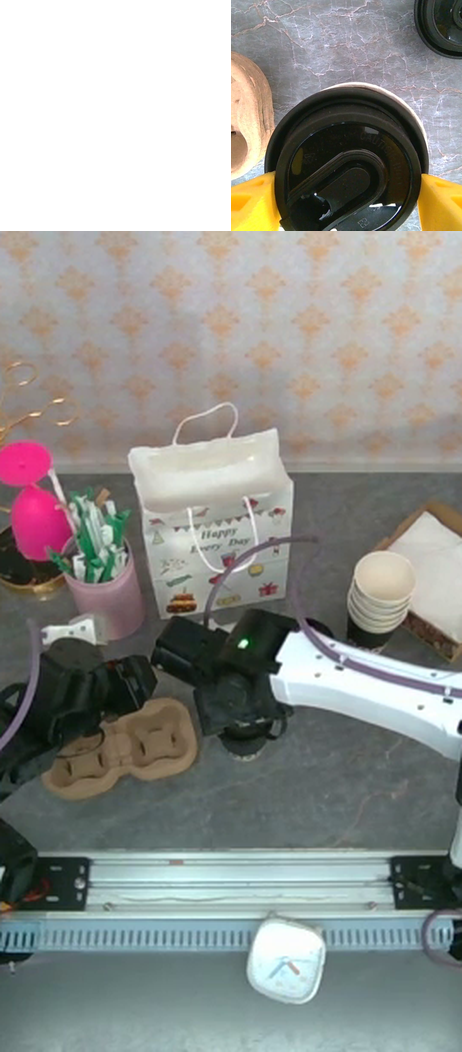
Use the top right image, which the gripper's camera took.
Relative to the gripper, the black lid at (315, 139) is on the left.
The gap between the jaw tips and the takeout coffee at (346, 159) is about 1.7 cm.
